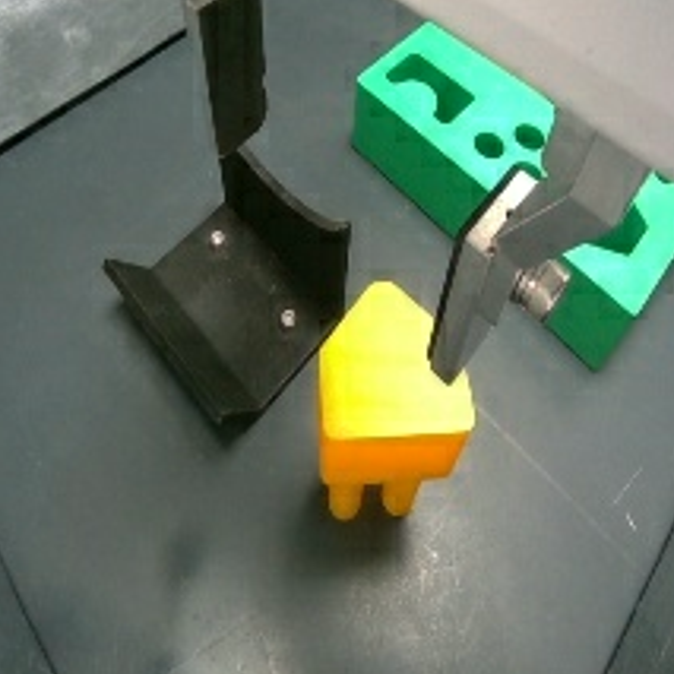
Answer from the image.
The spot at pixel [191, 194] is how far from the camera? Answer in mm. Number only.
389

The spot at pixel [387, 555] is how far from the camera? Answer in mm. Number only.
281

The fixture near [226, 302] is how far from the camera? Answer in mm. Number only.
339

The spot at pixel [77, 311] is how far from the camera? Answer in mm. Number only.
339

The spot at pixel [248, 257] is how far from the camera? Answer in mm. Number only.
357

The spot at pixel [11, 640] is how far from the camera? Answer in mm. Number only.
236

